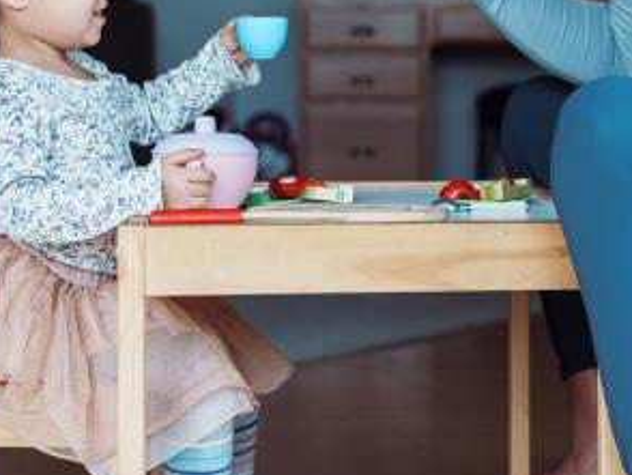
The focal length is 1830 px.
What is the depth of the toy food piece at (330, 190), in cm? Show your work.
Edges: (300, 195), (354, 198)
Physical span: about 5.8 cm
Span in pixels = sqrt((354 - 300)^2 + (198 - 195)^2) = 54 px
Depth = focal length * physical span / span in pixels = 1830 * 5.8 / 54 = 196.6 cm
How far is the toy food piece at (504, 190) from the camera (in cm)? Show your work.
Edges: (476, 190), (532, 189)
Physical span: about 6.0 cm
Span in pixels = sqrt((532 - 476)^2 + (190 - 189)^2) = 56 px
Depth = focal length * physical span / span in pixels = 1830 * 6.0 / 56 = 196.1 cm
